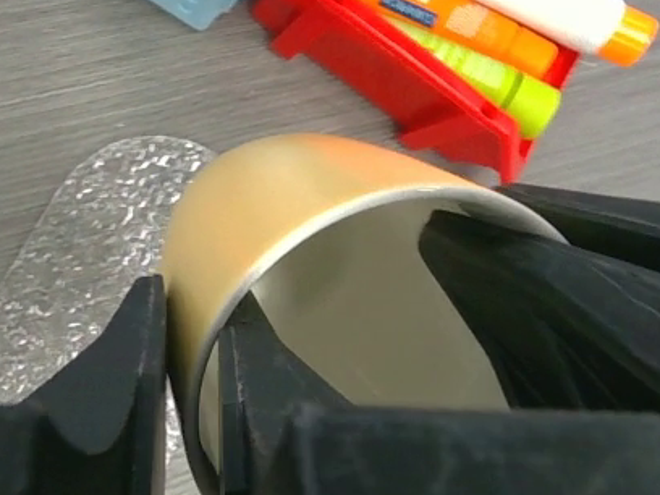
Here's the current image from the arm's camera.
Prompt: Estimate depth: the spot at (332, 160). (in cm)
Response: Around 14.0 cm

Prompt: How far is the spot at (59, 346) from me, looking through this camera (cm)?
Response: Around 33.2 cm

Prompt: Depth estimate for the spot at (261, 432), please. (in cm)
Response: Around 7.3 cm

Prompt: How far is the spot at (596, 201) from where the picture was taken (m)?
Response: Around 0.139 m

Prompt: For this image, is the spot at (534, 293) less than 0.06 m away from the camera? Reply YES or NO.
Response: NO

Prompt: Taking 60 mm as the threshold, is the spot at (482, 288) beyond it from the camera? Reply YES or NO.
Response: YES

